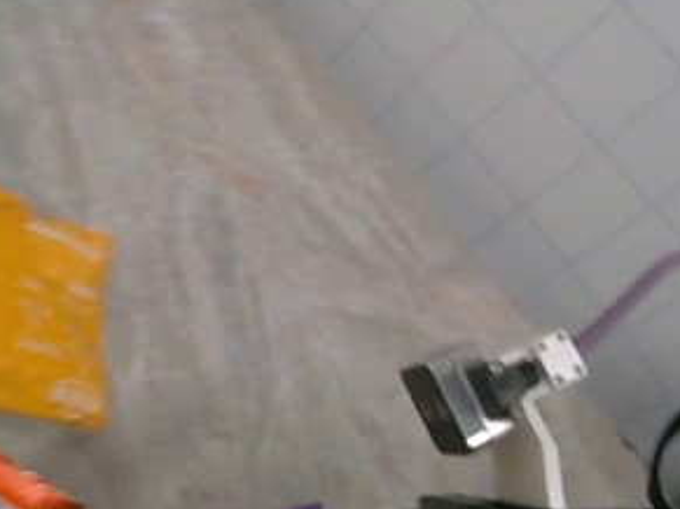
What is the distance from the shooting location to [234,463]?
51.0 centimetres

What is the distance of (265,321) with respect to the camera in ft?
1.929

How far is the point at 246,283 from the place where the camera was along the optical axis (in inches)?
23.48

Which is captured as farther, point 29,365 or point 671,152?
point 671,152

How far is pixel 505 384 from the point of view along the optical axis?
14.41 inches

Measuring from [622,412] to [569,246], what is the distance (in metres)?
0.155

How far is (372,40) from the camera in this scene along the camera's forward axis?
842 millimetres

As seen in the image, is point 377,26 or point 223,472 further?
point 377,26

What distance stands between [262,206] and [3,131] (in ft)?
0.621

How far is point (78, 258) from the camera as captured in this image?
1.631 ft

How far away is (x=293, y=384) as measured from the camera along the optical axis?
572 millimetres

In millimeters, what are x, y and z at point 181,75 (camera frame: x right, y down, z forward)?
(-119, -133, 675)

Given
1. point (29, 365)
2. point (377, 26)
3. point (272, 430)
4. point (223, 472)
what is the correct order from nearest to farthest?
point (29, 365) → point (223, 472) → point (272, 430) → point (377, 26)

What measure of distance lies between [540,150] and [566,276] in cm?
11.3

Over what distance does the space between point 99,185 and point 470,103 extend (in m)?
0.371

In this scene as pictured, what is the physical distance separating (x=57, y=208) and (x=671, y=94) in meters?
0.470

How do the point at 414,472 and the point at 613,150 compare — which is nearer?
the point at 414,472

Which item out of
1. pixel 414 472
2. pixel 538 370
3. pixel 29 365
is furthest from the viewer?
pixel 414 472

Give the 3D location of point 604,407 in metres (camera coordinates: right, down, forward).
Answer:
(0.231, 0.135, 0.837)

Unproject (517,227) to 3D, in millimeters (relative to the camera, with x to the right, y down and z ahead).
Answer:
(153, -24, 826)

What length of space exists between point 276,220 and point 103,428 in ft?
0.743

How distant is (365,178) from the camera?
744 millimetres

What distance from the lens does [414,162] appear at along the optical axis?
0.859 meters
